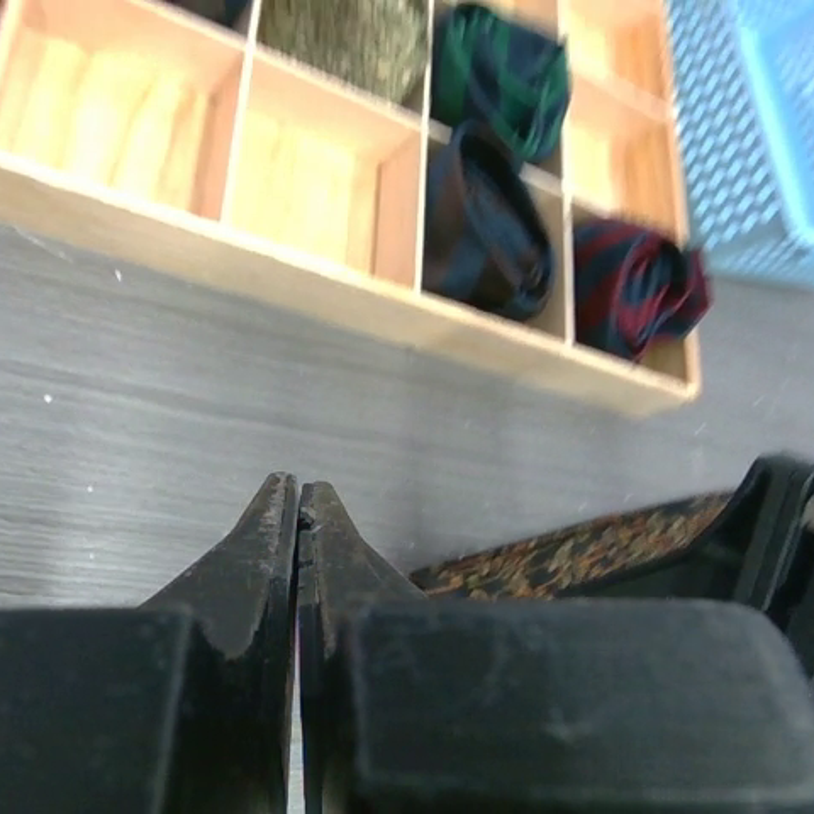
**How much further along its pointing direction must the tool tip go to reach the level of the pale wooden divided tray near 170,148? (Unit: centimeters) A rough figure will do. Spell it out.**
Twenty-seven centimetres.

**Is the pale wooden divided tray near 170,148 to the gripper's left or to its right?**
Left.

